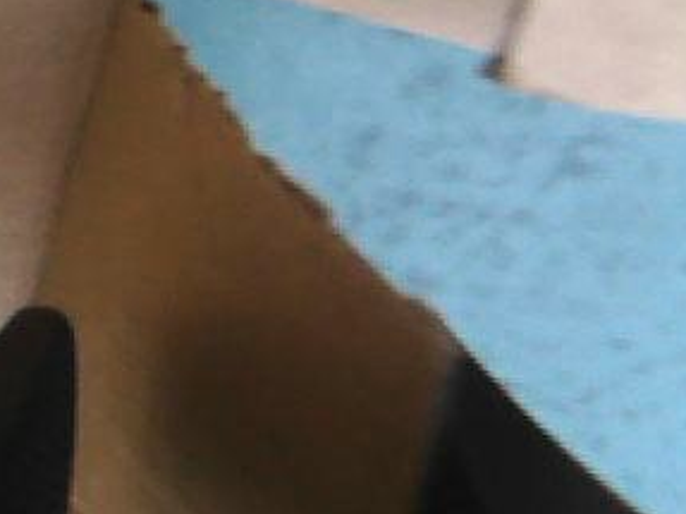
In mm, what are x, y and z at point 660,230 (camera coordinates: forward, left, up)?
(210, -54, 5)

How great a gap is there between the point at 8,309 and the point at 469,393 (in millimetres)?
81

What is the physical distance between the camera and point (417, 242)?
0.189 meters

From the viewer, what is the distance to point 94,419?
0.463 ft

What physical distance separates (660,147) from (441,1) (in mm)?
52

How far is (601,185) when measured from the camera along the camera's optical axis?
0.658 feet

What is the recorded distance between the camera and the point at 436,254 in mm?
191

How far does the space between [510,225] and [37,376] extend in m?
0.109

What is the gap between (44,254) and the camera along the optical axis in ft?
0.525

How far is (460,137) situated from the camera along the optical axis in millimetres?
184

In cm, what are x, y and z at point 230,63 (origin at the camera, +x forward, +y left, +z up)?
(16.1, 1.5, 2.7)

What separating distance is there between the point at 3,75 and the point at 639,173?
108 mm

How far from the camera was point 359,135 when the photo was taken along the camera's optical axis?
17.6cm

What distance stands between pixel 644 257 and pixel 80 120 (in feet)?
0.341

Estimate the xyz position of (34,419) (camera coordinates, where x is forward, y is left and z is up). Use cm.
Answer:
(9.9, 2.6, -1.4)

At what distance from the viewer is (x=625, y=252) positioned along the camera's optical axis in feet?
0.684

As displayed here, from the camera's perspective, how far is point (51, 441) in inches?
4.26

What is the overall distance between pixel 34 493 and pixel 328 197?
0.278 feet
